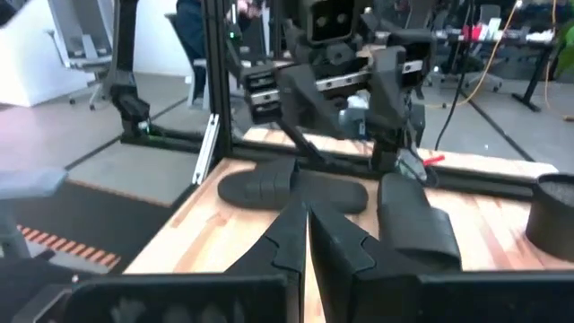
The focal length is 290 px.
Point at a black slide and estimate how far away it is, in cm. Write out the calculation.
Position in the image: (260, 188)
Opposite edges: (221, 181), (364, 188)
Span in pixels = √((364 - 221)² + (188 - 181)²) = 143 px
Physical span ≈ 27.0 cm
Distance = focal length × physical span / span in pixels = 290 × 27.0 / 143 = 54.8 cm
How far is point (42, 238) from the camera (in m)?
1.574
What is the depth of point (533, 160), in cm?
246.5
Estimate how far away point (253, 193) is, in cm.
50.8
